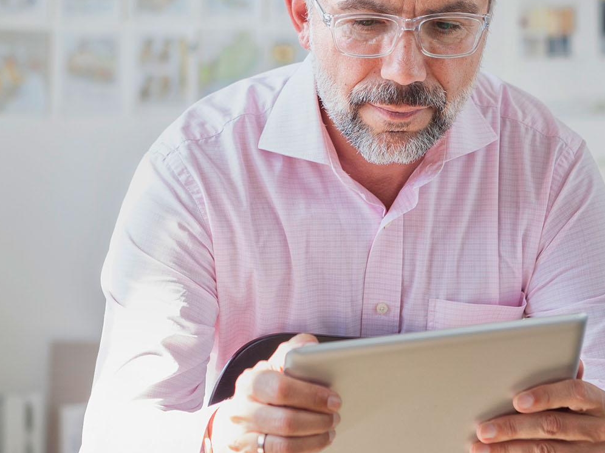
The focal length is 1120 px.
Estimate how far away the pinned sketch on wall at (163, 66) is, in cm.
402.3
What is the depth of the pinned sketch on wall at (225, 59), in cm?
401.6
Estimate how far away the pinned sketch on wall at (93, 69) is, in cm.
402.7
